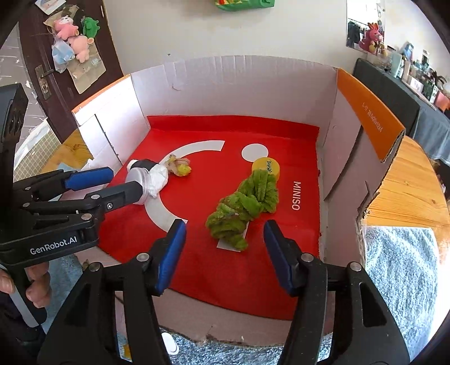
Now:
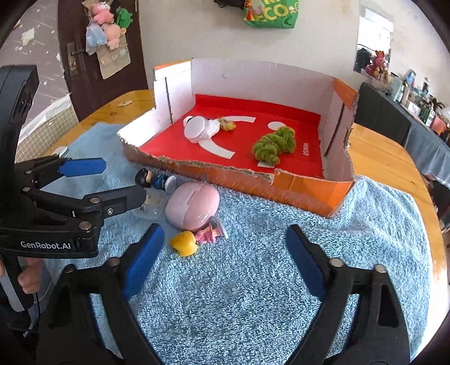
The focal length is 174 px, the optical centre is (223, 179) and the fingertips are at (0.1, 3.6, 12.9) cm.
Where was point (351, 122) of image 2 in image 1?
[381, 181]
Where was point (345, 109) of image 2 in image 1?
[366, 142]
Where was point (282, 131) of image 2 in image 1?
[255, 182]
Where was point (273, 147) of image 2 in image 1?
[237, 224]
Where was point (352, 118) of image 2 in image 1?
[383, 176]
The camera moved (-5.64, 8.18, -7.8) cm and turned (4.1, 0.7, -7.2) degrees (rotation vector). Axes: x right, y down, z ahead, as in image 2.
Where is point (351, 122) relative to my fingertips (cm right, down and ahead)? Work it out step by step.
Match in image 1: (381, 181)
Lens distortion: too large to triangulate
Estimated depth ~ 14.6 cm
Right of the camera ~ 14.2 cm
Down from the camera ~ -6.3 cm
Offset = (right, down, depth) - fingertips = (14.2, -6.3, 14.6) - (0.1, 3.6, 12.9) = (14.1, -9.9, 1.7) cm
Between the fingers? no
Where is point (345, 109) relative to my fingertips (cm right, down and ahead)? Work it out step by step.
Match in image 1: (366, 142)
Lens distortion: too large to triangulate
Estimated depth ~ 16.5 cm
Right of the camera ~ 15.3 cm
Down from the camera ~ -8.7 cm
Offset = (right, down, depth) - fingertips = (15.3, -8.7, 16.5) - (0.1, 3.6, 12.9) = (15.2, -12.3, 3.6) cm
Between the fingers? no
